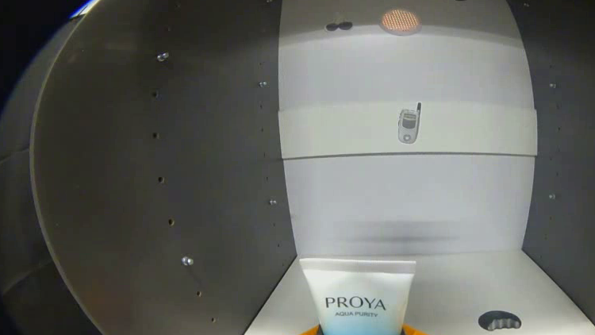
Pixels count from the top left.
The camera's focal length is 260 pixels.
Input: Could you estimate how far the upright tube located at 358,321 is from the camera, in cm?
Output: Around 8.8 cm.
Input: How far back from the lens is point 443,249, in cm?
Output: Point 443,249 sits about 28.3 cm away.
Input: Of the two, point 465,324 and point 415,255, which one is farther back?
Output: Probably point 415,255.
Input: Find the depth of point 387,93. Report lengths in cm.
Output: Point 387,93 sits about 29.1 cm away.
